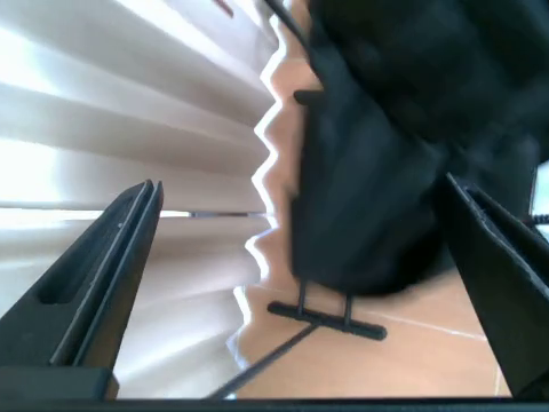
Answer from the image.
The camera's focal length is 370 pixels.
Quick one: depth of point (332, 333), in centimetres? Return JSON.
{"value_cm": 124.6}
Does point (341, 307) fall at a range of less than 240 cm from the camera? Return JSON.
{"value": true}
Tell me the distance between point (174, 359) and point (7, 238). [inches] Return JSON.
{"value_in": 24.0}
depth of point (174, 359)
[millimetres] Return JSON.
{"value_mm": 1055}
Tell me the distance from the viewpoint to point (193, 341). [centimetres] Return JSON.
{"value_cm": 111.5}
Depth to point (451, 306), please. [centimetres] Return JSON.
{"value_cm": 108.6}
